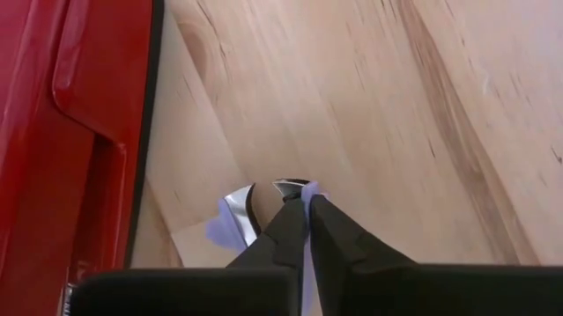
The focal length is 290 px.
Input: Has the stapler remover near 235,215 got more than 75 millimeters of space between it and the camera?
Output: yes
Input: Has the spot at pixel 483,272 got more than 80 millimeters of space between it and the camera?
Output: no
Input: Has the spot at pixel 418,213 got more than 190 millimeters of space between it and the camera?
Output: no
